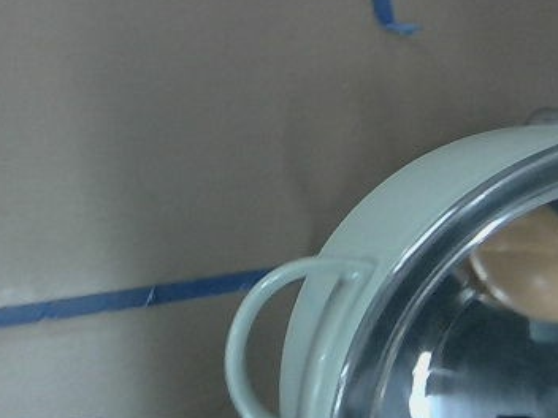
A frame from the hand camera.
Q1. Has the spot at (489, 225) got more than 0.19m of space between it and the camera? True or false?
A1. true

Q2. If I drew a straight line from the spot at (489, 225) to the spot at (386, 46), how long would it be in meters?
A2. 0.167m

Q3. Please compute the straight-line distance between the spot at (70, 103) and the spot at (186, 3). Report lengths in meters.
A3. 0.084m

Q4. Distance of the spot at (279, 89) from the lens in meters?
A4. 0.402m

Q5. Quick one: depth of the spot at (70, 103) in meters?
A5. 0.395m

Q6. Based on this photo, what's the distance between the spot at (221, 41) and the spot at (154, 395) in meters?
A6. 0.203m

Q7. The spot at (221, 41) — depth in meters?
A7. 0.396m

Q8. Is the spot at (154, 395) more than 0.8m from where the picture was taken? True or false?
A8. false

